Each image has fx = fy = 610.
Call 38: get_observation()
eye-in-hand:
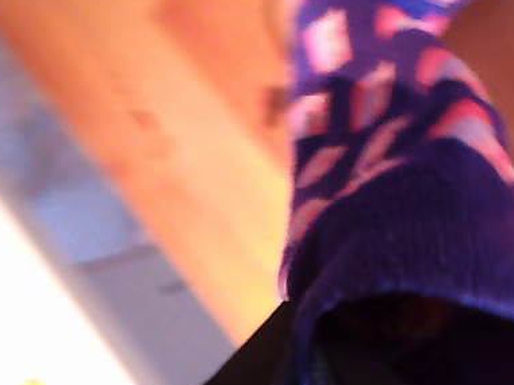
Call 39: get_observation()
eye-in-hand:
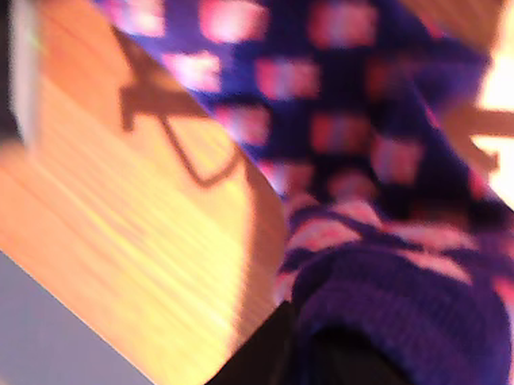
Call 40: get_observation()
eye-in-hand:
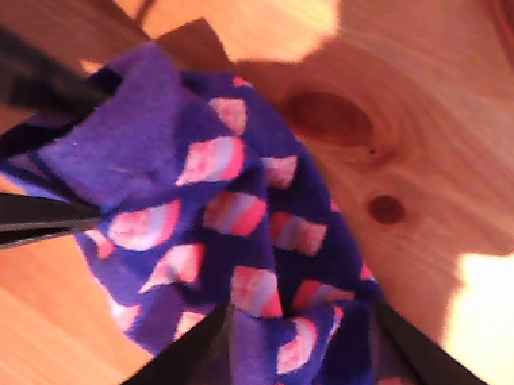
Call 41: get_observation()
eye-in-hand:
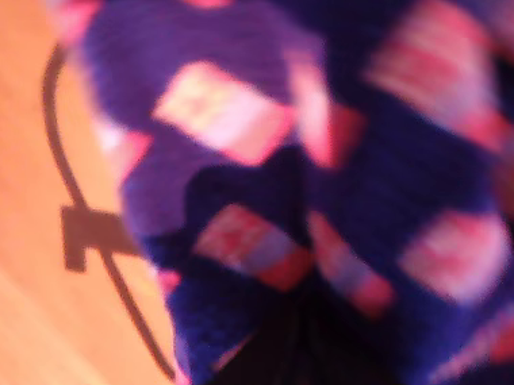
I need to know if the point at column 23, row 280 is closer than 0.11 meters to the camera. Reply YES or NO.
NO
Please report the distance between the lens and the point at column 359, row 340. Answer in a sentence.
The point at column 359, row 340 has a depth from the camera of 0.101 meters.
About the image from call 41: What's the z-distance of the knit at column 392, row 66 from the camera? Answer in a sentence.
From the lens, the knit at column 392, row 66 is about 0.086 meters away.
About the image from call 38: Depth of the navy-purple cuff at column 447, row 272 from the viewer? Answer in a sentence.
The estimated depth of the navy-purple cuff at column 447, row 272 from the camera is 0.096 meters.
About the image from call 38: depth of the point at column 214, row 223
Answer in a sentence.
The distance between the lens and the point at column 214, row 223 is 0.327 meters.
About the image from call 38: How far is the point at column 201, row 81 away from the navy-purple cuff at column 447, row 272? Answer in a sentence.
In the real scene, the point at column 201, row 81 and the navy-purple cuff at column 447, row 272 are separated by 0.238 meters, point to point.
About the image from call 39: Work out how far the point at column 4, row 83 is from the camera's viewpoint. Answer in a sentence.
The camera sees the point at column 4, row 83 at a depth of 0.152 meters.
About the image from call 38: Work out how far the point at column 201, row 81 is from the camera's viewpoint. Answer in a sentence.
The estimated depth of the point at column 201, row 81 from the camera is 0.316 meters.
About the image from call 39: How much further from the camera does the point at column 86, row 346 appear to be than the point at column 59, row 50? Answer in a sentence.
The depth gap between the point at column 59, row 50 and the farther point at column 86, row 346 is 0.041 meters.
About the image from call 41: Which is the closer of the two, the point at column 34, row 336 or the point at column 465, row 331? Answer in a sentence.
For the point at column 34, row 336 versus the point at column 465, row 331, closer to the camera is the point at column 465, row 331.
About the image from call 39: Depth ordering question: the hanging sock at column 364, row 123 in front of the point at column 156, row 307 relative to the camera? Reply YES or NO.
YES
